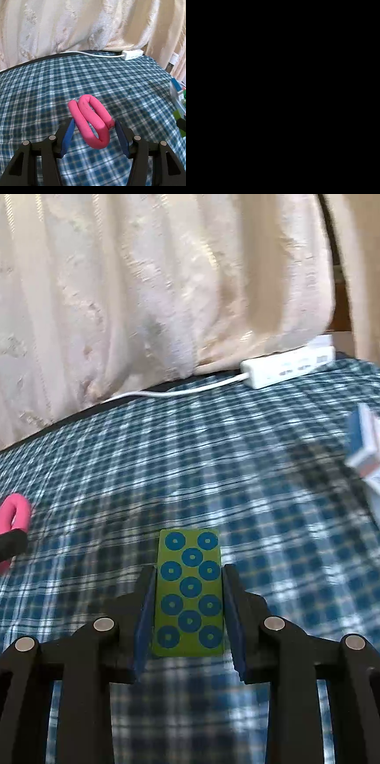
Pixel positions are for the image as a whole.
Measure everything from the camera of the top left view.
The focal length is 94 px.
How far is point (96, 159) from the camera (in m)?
0.13
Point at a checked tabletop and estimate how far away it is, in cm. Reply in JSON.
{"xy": [33, 98], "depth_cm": 21.0}
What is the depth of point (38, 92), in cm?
22.6
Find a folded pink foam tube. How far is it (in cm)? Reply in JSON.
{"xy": [92, 121], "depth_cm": 11.1}
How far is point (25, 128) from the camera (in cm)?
15.2
